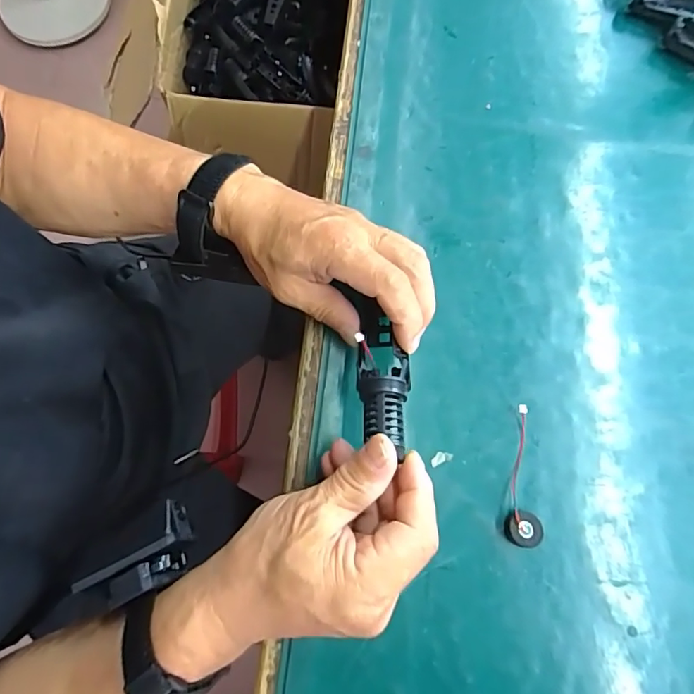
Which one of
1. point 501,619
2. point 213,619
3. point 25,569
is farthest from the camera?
point 501,619

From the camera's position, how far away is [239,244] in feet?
1.048

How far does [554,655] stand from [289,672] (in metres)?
0.159

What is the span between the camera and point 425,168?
38.7 cm

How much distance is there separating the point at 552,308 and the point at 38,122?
0.383 metres

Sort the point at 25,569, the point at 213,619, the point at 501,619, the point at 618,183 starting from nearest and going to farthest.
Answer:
the point at 213,619
the point at 25,569
the point at 501,619
the point at 618,183

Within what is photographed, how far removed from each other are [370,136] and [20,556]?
36.5cm

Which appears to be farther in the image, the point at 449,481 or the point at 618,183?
the point at 618,183

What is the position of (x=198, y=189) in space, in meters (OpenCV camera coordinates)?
(-0.097, -0.103, 0.310)

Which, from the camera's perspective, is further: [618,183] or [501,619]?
[618,183]

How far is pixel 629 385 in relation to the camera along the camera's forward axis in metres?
0.370

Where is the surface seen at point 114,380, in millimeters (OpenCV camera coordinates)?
(-199, 27, 416)

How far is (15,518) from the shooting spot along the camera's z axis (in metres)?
0.274

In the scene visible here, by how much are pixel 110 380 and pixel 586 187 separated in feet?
1.349

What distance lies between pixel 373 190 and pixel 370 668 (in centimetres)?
31.5

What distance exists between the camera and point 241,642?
0.273 metres

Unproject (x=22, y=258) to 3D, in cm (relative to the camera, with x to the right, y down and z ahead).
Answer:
(-20.9, -5.8, 30.1)

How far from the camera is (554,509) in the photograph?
35.0 centimetres

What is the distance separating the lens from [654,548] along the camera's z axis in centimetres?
35.3

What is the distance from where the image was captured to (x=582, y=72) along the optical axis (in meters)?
0.414

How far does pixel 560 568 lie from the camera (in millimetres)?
344

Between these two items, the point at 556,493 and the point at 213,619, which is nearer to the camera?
the point at 213,619

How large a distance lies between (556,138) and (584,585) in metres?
0.315
